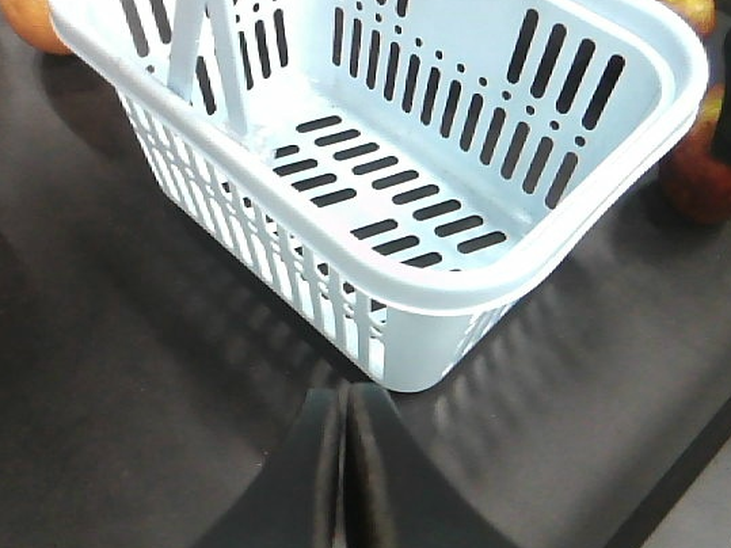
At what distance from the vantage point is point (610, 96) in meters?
0.34

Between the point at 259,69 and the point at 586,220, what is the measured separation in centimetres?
28.0

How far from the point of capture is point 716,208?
404mm

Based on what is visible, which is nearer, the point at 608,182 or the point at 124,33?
the point at 608,182

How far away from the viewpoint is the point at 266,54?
45.3cm

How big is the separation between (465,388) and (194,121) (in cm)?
19.9

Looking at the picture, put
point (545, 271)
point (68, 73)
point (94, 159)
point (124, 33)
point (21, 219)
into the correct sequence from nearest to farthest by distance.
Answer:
point (545, 271) → point (124, 33) → point (21, 219) → point (94, 159) → point (68, 73)

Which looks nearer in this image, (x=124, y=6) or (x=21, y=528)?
(x=21, y=528)

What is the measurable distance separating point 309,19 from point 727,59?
9.86 inches

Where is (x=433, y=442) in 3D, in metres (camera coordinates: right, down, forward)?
(0.034, 0.086, 0.347)

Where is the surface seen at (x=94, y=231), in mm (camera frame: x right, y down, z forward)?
(-168, -26, 411)

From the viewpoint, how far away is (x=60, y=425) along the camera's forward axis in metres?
0.34

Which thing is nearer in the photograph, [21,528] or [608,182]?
[608,182]

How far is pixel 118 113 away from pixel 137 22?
0.12 meters

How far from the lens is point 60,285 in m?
0.39

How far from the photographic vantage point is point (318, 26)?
451 mm

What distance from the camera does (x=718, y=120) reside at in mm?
356

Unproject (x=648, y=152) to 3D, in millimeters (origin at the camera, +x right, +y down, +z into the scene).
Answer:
(109, -47, 266)

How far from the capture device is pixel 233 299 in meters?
0.39

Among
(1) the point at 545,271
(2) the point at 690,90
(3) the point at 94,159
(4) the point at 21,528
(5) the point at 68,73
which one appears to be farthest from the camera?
(5) the point at 68,73

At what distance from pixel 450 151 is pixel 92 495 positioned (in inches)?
11.34

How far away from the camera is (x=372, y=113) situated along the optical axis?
0.47 meters

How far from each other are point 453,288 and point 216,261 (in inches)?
8.30
